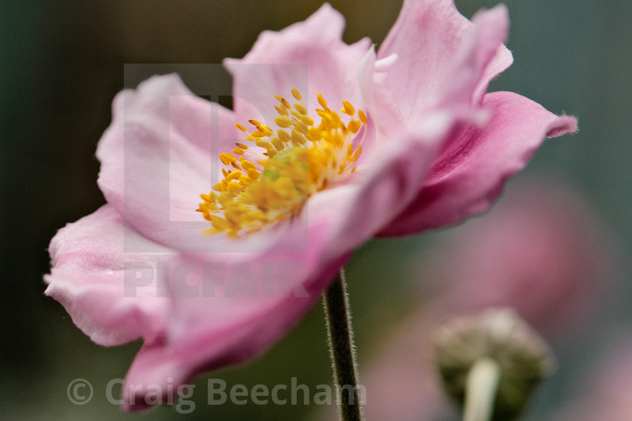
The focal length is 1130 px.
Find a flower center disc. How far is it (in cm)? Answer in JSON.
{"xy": [283, 166], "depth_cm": 12.8}
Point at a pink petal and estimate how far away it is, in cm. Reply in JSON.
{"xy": [295, 252], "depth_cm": 10.2}
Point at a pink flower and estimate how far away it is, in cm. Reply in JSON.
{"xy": [287, 183], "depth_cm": 12.5}
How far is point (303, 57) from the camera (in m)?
0.145
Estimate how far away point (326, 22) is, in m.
0.145
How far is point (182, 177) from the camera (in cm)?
14.1
